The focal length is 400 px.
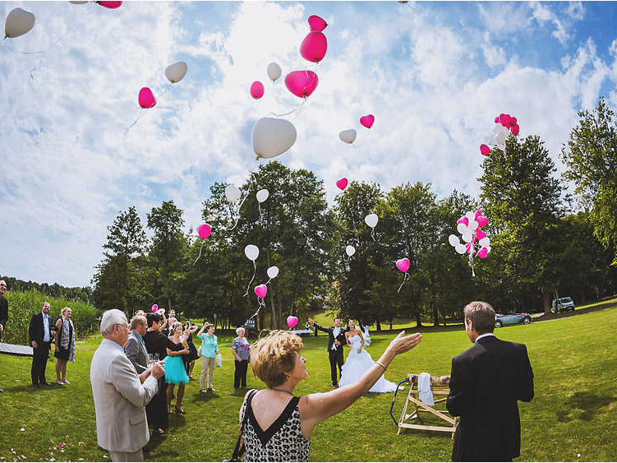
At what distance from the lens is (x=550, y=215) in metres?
23.7

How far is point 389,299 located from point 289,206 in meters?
9.59

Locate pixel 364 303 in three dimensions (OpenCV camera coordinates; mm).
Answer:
(4166, 5402, 29566)

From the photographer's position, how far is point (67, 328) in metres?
8.06

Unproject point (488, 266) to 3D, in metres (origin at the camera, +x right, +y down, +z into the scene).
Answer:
(12.52, 2.46, 27.58)

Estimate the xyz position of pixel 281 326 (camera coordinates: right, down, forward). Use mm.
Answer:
(-1863, 6540, 27153)

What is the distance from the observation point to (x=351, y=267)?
3096 cm

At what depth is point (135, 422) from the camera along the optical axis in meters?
2.73

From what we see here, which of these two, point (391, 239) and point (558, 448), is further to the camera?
point (391, 239)

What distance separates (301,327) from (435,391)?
94.9ft

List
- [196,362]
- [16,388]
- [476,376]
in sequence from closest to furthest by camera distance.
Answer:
[476,376] → [16,388] → [196,362]

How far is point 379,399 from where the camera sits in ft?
27.3

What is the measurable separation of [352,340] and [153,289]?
86.7 feet

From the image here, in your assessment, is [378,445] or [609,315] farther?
[609,315]

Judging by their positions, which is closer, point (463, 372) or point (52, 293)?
point (463, 372)

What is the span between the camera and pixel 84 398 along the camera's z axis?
7.47m

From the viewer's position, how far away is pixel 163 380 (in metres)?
5.85

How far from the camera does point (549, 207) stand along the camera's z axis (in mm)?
23923

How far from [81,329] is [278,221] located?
44.5 ft

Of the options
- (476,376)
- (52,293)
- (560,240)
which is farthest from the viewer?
(560,240)

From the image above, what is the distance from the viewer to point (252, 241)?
2782 centimetres

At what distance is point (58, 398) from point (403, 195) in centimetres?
2631

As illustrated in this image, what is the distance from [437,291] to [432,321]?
759cm
